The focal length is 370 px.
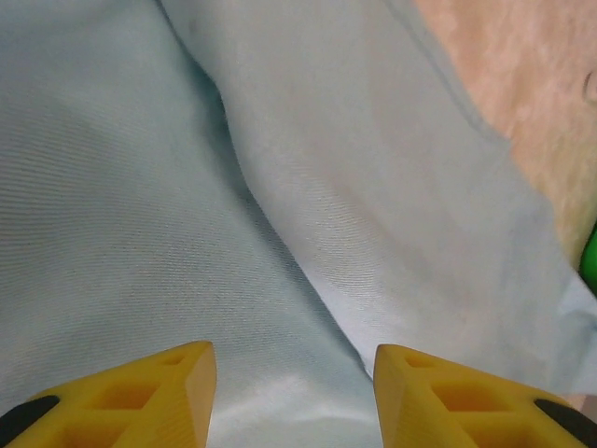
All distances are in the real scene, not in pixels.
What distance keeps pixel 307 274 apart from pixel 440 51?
176 mm

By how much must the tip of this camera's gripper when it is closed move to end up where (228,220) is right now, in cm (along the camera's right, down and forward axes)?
(-3.2, -3.7, 8.6)

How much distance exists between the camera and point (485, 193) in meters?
0.313

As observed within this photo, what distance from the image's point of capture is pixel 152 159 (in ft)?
0.507

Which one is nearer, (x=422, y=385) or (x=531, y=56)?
(x=422, y=385)

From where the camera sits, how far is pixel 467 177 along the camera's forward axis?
0.293m

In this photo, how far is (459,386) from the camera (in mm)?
72

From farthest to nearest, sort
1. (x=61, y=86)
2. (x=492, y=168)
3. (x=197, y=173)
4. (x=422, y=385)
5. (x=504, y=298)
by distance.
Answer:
(x=504, y=298) > (x=492, y=168) > (x=197, y=173) > (x=61, y=86) > (x=422, y=385)

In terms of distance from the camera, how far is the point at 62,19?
0.421ft

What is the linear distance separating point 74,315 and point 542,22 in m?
0.406

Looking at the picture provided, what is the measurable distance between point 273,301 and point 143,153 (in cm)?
10.4

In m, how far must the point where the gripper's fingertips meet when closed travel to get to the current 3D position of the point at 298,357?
0.139

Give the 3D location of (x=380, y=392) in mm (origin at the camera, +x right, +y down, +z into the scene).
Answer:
(21, 40, 88)

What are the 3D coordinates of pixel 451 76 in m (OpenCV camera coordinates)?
(0.113, -0.107, 0.257)

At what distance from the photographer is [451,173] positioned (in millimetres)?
278

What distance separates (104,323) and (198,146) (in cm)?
8.7

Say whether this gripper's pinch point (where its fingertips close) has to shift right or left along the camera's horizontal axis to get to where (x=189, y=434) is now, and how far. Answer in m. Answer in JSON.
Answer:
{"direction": "left", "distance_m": 0.022}

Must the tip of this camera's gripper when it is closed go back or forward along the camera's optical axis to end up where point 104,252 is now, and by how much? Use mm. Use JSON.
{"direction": "forward", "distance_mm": 57}

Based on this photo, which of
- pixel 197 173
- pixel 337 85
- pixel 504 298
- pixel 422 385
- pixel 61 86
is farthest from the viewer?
pixel 504 298

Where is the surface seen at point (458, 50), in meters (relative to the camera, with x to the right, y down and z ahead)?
(0.117, -0.124, 0.256)

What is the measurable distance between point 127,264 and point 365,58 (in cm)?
16.8

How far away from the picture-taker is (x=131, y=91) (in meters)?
0.145

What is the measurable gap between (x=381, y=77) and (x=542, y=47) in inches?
8.19

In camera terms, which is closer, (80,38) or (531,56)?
(80,38)

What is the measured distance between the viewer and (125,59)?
142 millimetres

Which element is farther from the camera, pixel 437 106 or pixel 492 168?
pixel 492 168

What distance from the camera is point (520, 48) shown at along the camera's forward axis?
301 mm
